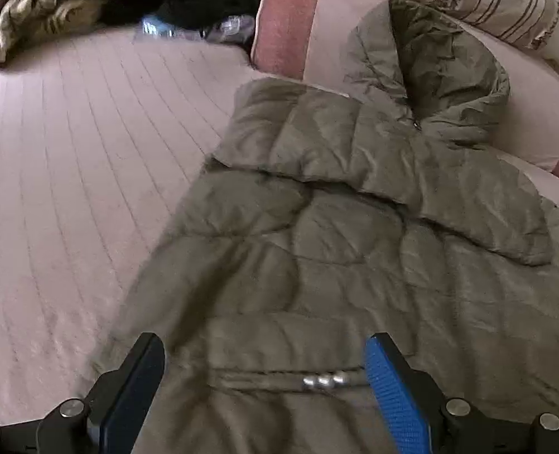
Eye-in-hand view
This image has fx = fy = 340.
**Find the distance between the point at x=452, y=100 and the pink quilted bed near x=17, y=208. [cm]**
65 cm

**How far does the point at x=52, y=421 lie from the point of view of this shot? [cm]**
6 cm

**Please identify which of the pink bolster near x=296, y=24 and the pink quilted bed near x=17, y=208 is nearest the camera.**
The pink quilted bed

**Which sits further from the lens, the point at x=452, y=100 or the point at x=510, y=364?**
The point at x=452, y=100

**I need the actual distance from the olive-grey quilted hooded jacket near x=352, y=265 to the pink bolster near x=296, y=24, not the on-screen one. [cm]**
50 cm

